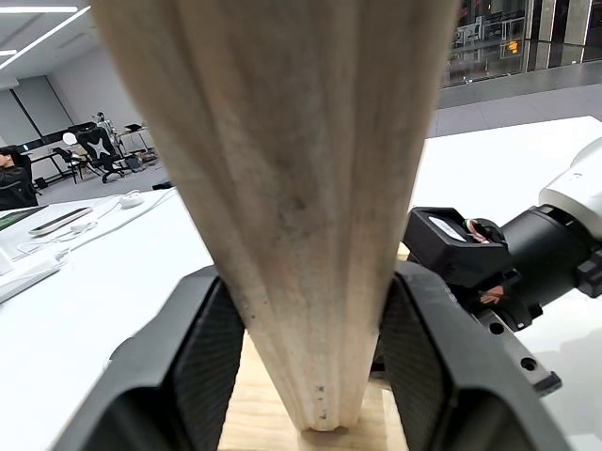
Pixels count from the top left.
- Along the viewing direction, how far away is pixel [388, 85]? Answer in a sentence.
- The distance between the lens and pixel [388, 85] is 3.8 cm.
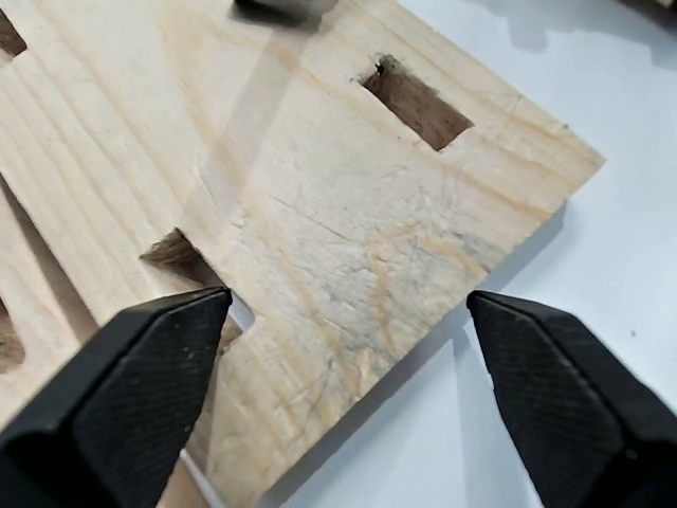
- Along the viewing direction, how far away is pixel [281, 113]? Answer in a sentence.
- The distance between the lens and pixel [281, 113] is 10.7 cm.
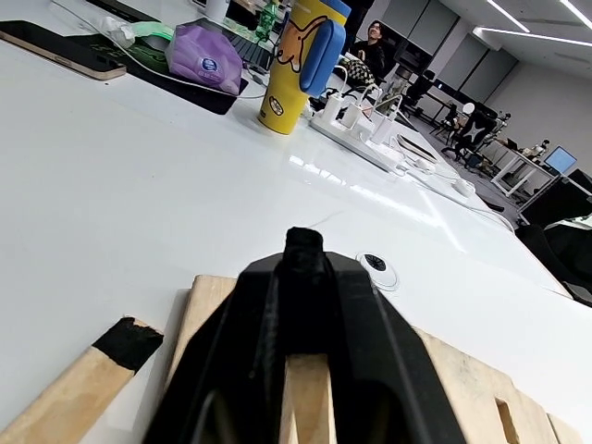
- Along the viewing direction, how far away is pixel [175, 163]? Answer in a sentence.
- The distance between the lens and pixel [175, 163] is 30.2 cm.
